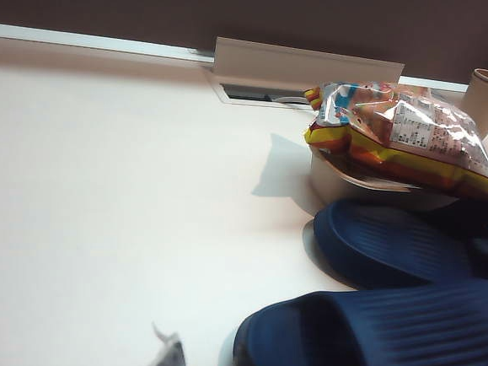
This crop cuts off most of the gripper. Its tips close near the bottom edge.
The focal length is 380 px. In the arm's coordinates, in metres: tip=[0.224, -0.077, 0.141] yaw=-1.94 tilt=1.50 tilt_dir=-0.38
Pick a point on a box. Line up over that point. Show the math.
Box: at (327, 173)
Spot straight below the gripper: below the image
Offset right in the image ≈ 0.095 m
Offset up in the image ≈ 0.253 m
Image right, in the arm's axes = (cos(yaw), sin(yaw)) = (cos(-1.94), sin(-1.94)) = (-0.361, -0.933)
Image up, in the arm's axes = (-sin(yaw), cos(yaw)) = (0.933, -0.361)
Move = offset right × image right + offset up × image up = 0.095 × (-0.361, -0.933) + 0.253 × (0.933, -0.361) = (0.202, -0.180) m
New position = tip + move = (0.224, -0.077) + (0.202, -0.180) = (0.426, -0.257) m
Length of the move = √(0.202² + (-0.180)²) = 0.271 m
Already lined up (within 0.02 m)? 0.271 ≥ 0.02, so no
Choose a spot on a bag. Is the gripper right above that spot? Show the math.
Bag: at (399, 136)
Spot straight below the gripper: below the image
Offset right in the image ≈ 0.140 m
Offset up in the image ≈ 0.244 m
Image right, in the arm's axes = (cos(yaw), sin(yaw)) = (cos(-1.94), sin(-1.94)) = (-0.361, -0.933)
Image up, in the arm's axes = (-sin(yaw), cos(yaw)) = (0.933, -0.361)
Move = offset right × image right + offset up × image up = 0.140 × (-0.361, -0.933) + 0.244 × (0.933, -0.361) = (0.177, -0.219) m
New position = tip + move = (0.224, -0.077) + (0.177, -0.219) = (0.401, -0.296) m
Length of the move = √(0.177² + (-0.219)²) = 0.282 m
Lined up (within 0.02 m)? 0.282 ≥ 0.02, so no
